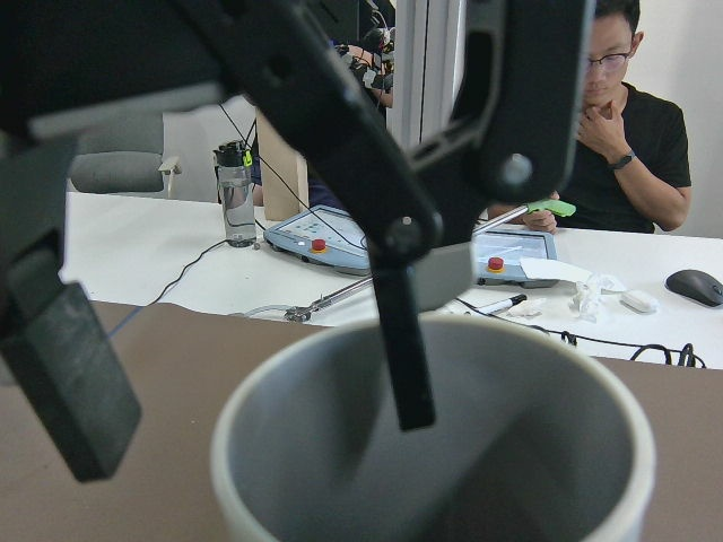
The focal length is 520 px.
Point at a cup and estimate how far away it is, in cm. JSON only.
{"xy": [538, 451], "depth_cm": 13.8}
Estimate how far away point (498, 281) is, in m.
1.01
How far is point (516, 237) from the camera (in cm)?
116.3
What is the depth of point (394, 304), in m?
0.12
